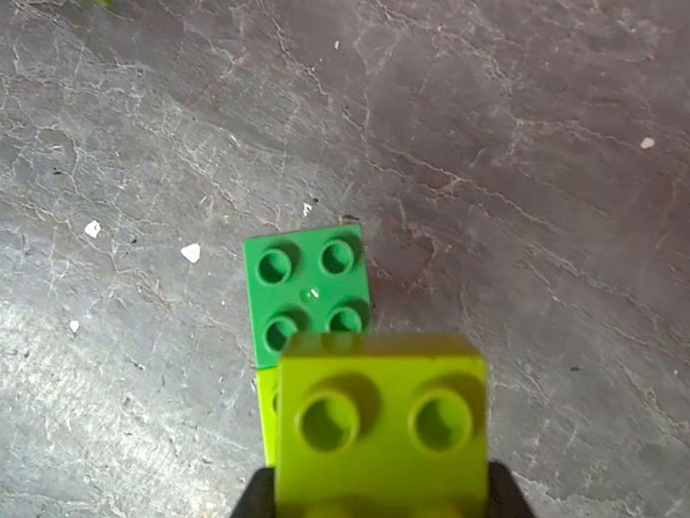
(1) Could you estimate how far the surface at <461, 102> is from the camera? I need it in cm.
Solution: 28.3 cm
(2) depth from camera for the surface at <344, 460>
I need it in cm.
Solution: 8.4 cm
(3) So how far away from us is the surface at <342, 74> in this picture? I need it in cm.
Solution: 28.0 cm
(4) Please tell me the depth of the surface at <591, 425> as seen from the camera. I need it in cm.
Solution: 29.3 cm
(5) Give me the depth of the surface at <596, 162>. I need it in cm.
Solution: 28.6 cm
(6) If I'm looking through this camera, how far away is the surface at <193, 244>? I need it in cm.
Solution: 28.2 cm
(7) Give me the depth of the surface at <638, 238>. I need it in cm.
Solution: 28.9 cm
